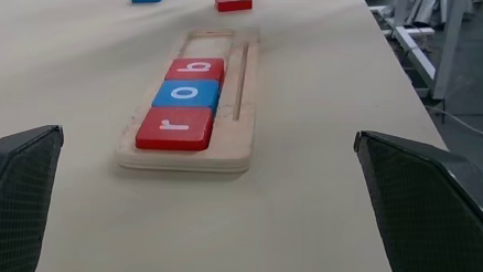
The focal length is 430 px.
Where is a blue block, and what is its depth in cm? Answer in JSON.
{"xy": [199, 92], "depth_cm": 22.7}
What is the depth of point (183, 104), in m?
0.217
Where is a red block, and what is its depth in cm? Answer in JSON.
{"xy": [170, 127], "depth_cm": 19.9}
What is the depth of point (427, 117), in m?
0.212
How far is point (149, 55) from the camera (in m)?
0.311
